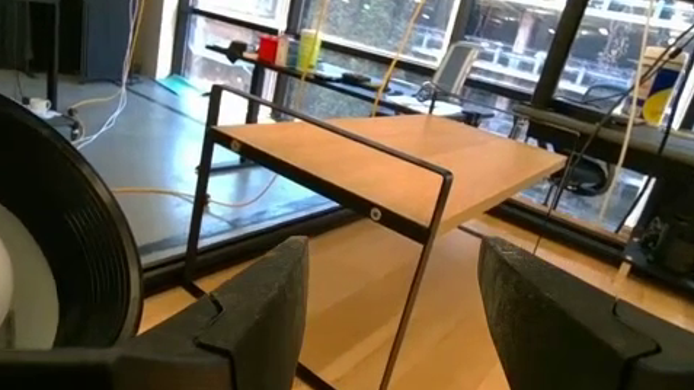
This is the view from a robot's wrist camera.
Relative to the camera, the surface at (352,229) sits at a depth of fifty-nine centimetres.
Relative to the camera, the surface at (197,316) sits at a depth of seven centimetres.
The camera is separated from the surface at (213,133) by thirty-five centimetres.
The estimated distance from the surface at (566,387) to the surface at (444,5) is three hundred forty-two centimetres.
